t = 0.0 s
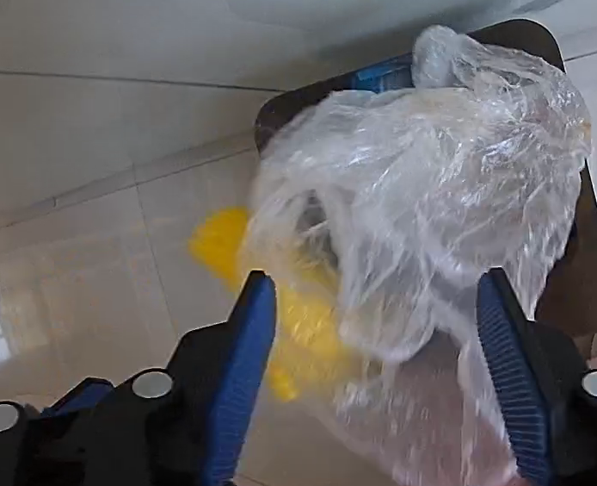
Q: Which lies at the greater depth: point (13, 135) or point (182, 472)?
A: I think point (13, 135).
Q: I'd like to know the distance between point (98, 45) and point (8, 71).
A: roughly 1.9 in
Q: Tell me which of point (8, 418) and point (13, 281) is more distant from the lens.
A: Point (13, 281) is more distant.
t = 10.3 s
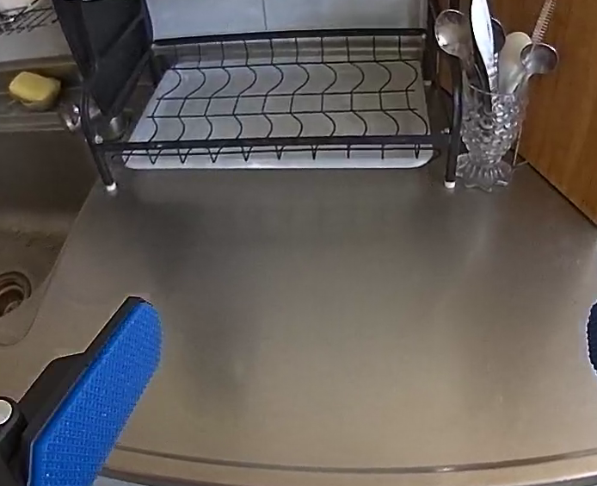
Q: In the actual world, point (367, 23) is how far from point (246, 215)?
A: Around 13.1 in, point to point.
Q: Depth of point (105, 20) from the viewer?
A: About 22.4 in.
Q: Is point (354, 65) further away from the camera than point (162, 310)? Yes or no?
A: yes
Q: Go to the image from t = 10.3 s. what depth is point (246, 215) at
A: It's about 22.5 in away.
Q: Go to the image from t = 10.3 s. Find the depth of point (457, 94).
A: Point (457, 94) sits about 19.1 in away.
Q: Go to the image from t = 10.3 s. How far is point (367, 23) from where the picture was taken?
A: Point (367, 23) sits about 27.1 in away.
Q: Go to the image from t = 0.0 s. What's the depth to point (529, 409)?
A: It's roughly 3.1 in from the lens.
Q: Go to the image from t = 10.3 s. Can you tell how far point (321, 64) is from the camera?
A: The camera is 27.3 in from point (321, 64).
